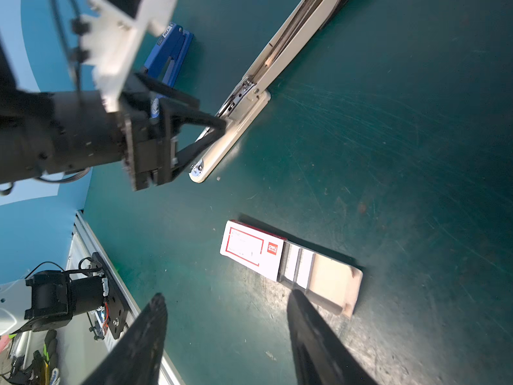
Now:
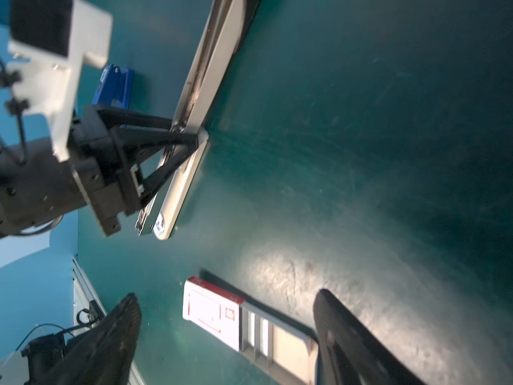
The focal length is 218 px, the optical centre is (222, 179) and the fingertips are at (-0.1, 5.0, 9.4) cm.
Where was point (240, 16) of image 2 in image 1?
[334, 4]
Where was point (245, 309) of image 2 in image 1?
[289, 244]
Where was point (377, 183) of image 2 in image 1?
[441, 136]
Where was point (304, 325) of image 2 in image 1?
[347, 257]
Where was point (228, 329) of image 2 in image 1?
[267, 262]
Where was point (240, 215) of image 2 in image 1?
[294, 164]
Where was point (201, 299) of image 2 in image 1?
[242, 236]
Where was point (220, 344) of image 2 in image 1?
[256, 277]
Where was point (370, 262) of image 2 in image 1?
[424, 202]
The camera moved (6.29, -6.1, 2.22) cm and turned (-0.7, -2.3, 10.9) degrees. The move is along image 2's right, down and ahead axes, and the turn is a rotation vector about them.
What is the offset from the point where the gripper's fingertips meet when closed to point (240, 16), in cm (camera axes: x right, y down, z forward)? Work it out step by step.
Match in image 1: (334, 4)
Lens distortion: small
With the camera's turn undone = (334, 4) rotated by (0.7, 2.3, -10.9) degrees = (310, -23)
Shift in x = 310 - 240 = 70 px
Pixels from centre = 310 - 222 = 88 px
Depth = (focal length × move right - pixels from centre × move ahead) / shift = (218 × 6.29 - 88 × 2.22) / 70 = (1371.22 - 195.36) / 70 = 1175.86 / 70 = 16.8 cm
Right of the camera ≈ 1.4 cm
Down from the camera ≈ -11.6 cm
From the fingertips = (right, down, depth) - fingertips = (1.4, -11.6, 16.8) - (-0.1, 5.0, 9.4) = (1.5, -16.6, 7.4) cm
Would the fingertips close on that exact spot? no
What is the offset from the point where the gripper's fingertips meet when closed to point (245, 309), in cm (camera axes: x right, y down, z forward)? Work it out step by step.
Match in image 1: (289, 244)
Lens distortion: small
With the camera's turn undone = (289, 244) rotated by (0.7, 2.3, -10.9) degrees = (309, 227)
Shift in y = 227 - 309 = -82 px
Pixels from centre = 227 - 179 = 48 px
Depth = (focal length × move down - pixels from centre × move ahead) / shift = (218 × (-6.1) - 48 × 2.22) / (-82) = (-1329.8 - 106.56) / (-82) = -1436.36 / (-82) = 17.5 cm
Right of the camera ≈ 1.9 cm
Down from the camera ≈ 9.8 cm
From the fingertips = (right, down, depth) - fingertips = (1.9, 9.8, 17.5) - (-0.1, 5.0, 9.4) = (2.0, 4.8, 8.1) cm
Would the fingertips close on that exact spot? no
